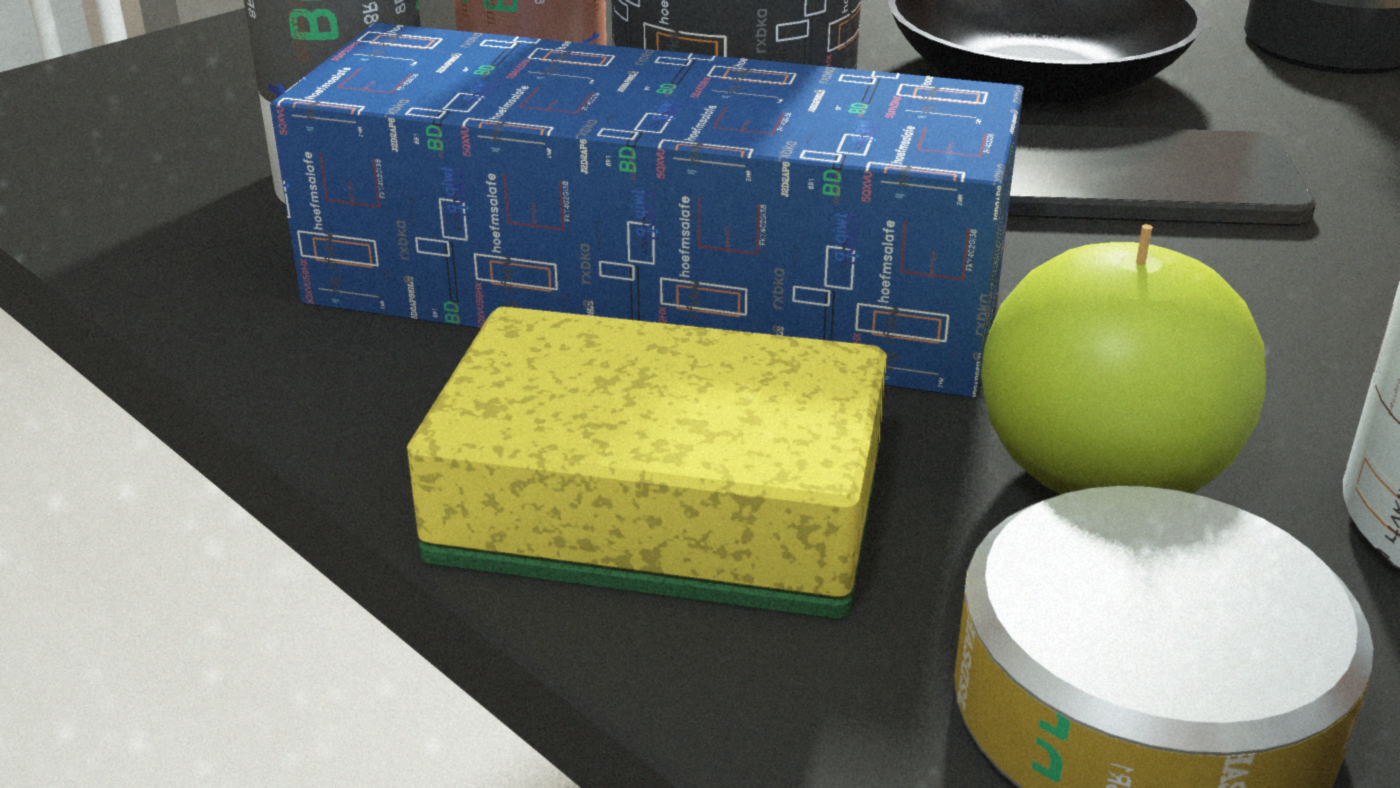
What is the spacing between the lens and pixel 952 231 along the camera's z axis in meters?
0.430

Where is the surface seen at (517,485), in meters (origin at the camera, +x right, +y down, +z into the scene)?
(-0.044, 0.022, 0.372)

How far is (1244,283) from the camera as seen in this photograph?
517mm

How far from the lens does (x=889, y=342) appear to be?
0.455 meters

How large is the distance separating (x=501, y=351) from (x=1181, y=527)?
7.00 inches

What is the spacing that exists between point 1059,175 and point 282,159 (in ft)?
0.914

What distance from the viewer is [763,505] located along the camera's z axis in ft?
1.181

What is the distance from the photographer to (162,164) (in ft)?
1.953

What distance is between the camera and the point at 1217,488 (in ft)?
1.380

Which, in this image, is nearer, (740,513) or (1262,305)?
(740,513)

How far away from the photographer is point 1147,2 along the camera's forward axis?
2.246 feet

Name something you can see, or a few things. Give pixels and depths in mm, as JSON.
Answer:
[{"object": "bowl", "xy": [1051, 40], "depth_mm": 699}, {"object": "can", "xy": [1157, 647], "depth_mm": 316}]

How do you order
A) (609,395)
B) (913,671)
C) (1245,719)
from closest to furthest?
(1245,719), (913,671), (609,395)

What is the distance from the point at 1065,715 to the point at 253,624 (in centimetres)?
135.2

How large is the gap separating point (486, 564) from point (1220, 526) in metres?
0.177

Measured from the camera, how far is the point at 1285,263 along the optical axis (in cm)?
52.9

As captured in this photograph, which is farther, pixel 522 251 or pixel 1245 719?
pixel 522 251

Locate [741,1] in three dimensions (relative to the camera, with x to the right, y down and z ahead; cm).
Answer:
(1.3, -12.7, 49.9)
